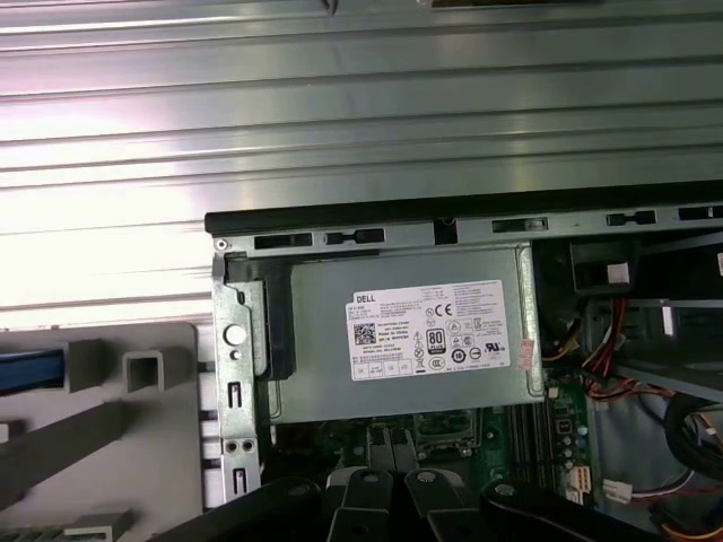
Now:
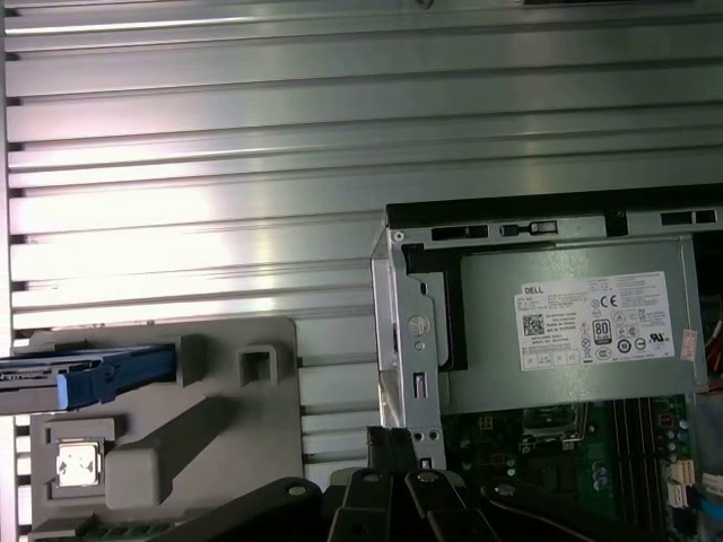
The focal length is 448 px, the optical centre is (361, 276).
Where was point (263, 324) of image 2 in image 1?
[163, 329]
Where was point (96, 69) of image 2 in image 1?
out of view
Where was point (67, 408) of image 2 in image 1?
out of view
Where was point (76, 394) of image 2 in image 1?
out of view
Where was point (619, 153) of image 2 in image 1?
[527, 156]
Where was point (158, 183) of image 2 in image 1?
[62, 188]
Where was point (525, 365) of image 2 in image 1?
[356, 375]
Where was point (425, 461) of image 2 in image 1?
[239, 471]
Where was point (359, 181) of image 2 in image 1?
[262, 185]
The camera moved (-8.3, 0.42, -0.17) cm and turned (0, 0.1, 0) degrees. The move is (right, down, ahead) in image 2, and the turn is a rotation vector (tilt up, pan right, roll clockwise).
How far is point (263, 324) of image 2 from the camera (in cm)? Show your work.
In image 1: (163, 329)
Lens distortion: small
Without the rotation = (163, 329) rotated by (0, -0.1, 0) degrees = (162, 329)
Disparity in x = 162 - 263 = -101 px
Pixels from centre = 162 - 361 = -199 px
Depth = (focal length * move right - pixels from centre * move ahead) / disparity = (448 * (-8.3) - (-199) * (-0.17)) / (-101) = (-3718.4 - 33.83) / (-101) = -3752.23 / (-101) = 37.2 cm
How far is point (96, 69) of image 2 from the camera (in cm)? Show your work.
In image 1: out of view, so can't triangulate
Estimated depth: about 38.0 cm
